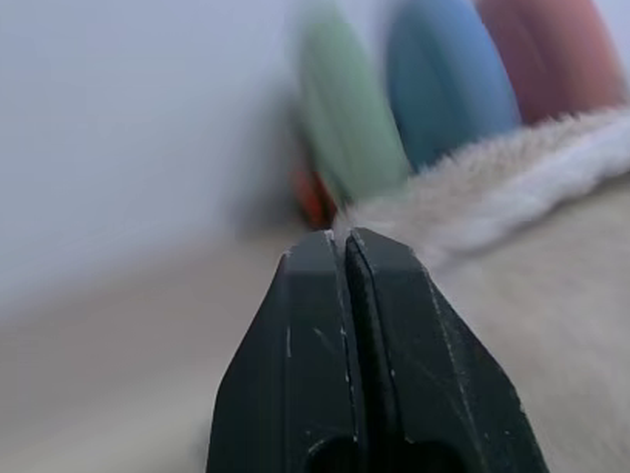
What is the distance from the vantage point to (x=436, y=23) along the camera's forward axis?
0.405 metres

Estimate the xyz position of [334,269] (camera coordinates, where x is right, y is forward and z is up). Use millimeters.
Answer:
(2, 79, -4)

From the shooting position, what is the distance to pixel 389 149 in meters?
0.407

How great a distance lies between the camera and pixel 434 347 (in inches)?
2.67

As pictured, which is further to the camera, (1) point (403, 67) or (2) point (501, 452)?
(1) point (403, 67)

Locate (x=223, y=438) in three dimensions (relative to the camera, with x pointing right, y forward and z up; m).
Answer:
(-0.009, 0.062, -0.020)

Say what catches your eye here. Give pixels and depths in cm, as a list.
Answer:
- blurred coloured plates (447, 74): 40.3 cm

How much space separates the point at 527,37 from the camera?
43.0 cm

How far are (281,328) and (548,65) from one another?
41.0cm

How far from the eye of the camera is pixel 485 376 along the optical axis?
2.64 inches

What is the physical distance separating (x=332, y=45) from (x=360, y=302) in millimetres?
356

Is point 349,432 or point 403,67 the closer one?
point 349,432

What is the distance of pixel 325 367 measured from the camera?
65mm

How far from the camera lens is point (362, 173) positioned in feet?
1.365

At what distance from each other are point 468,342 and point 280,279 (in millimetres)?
24

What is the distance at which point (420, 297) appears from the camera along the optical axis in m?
0.074
